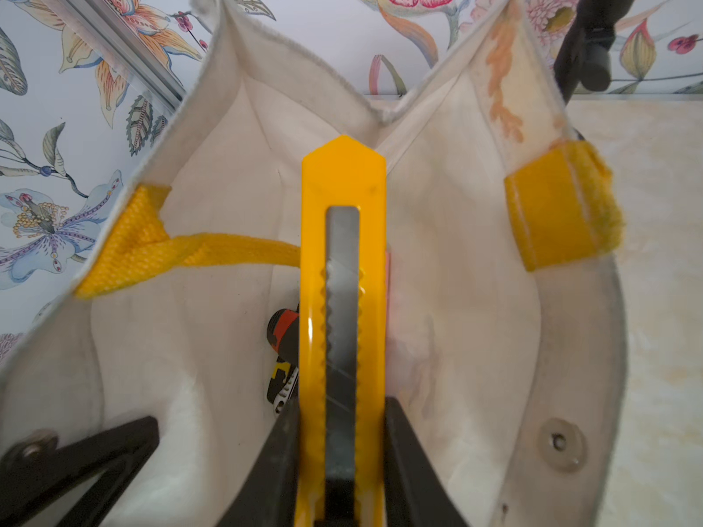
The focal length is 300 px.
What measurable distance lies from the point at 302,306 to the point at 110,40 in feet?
1.77

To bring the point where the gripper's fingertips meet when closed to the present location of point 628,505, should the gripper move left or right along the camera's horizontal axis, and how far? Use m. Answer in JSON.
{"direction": "right", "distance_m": 0.194}

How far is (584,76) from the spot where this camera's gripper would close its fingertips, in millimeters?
214

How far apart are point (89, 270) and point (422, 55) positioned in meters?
0.37

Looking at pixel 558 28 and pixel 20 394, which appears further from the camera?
pixel 558 28

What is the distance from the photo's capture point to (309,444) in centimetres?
8.1

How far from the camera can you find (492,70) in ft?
0.35

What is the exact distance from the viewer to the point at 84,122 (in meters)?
0.39

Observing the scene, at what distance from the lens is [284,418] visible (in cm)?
8.4

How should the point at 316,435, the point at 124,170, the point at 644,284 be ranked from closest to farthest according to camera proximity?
1. the point at 316,435
2. the point at 644,284
3. the point at 124,170

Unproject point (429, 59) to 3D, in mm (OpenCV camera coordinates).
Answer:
(89, -218, 333)

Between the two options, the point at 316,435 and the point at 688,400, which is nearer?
the point at 316,435

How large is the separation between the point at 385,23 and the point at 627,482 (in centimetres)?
42.4

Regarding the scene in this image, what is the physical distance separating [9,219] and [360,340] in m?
0.50

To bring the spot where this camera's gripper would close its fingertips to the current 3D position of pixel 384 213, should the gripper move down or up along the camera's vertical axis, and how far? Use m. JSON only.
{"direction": "up", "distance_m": 0.061}

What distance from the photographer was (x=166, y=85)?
0.47m

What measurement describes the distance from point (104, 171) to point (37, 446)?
474 millimetres

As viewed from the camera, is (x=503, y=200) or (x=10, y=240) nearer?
(x=503, y=200)

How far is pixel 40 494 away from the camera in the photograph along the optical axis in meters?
0.08

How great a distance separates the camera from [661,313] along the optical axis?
9.67 inches

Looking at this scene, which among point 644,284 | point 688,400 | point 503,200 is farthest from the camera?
point 644,284

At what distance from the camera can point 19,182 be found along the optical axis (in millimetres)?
344

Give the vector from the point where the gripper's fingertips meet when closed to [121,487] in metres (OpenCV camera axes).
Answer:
(-0.077, 0.025, 0.005)

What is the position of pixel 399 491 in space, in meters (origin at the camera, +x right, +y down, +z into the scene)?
(0.011, 0.048, 0.069)

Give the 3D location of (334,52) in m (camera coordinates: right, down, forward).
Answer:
(-0.022, -0.243, 0.354)

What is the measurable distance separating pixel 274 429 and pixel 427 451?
73 mm

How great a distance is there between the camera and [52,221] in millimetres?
382
